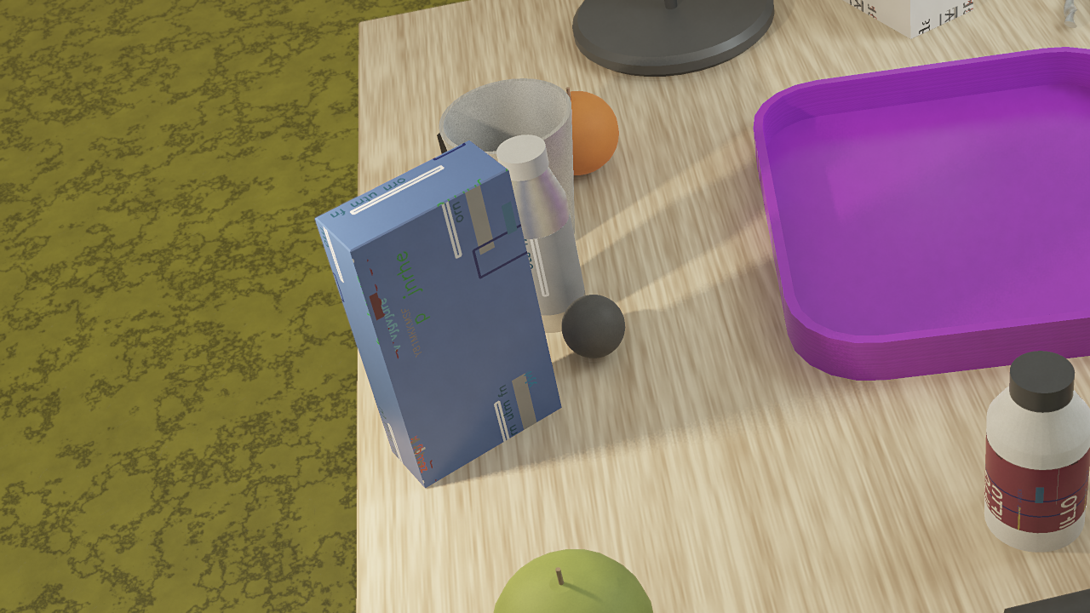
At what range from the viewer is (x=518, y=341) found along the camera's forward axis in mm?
872

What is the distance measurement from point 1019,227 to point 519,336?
1.123ft

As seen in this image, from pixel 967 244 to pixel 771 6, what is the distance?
33.1 centimetres

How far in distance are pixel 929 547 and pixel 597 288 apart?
11.89 inches

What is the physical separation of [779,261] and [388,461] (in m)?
0.27

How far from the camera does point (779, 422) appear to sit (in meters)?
0.88

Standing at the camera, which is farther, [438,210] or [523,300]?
[523,300]

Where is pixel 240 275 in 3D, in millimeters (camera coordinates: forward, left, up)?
(2325, 468, 48)

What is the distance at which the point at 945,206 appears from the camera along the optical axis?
1.00 m

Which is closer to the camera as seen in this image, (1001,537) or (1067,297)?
(1001,537)

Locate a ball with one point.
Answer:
(593, 326)

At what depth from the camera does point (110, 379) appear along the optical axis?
7.165ft

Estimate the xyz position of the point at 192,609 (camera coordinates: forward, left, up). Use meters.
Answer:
(1.820, 0.425, -0.364)

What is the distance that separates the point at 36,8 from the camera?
3177 millimetres

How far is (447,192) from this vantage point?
2.623 ft

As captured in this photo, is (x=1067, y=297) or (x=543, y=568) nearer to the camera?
(x=543, y=568)

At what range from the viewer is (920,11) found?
3.804 feet

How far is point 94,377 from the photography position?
2193 mm
